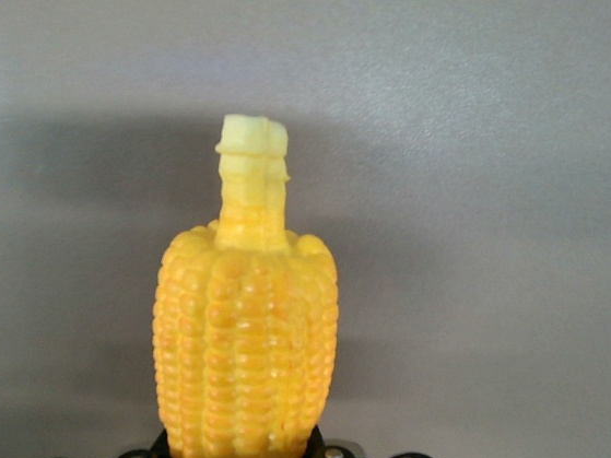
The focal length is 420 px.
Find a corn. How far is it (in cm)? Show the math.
Location: (245, 323)
Edges: (154, 319), (336, 319)
Size in pixels = 336 - 154 = 182 px
Real size ~ 5.1 cm
Distance from the camera = focal length * real size / size in pixels = 420 * 5.1 / 182 = 11.8 cm
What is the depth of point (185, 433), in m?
0.119
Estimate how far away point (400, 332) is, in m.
0.163
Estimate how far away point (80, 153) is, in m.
0.149
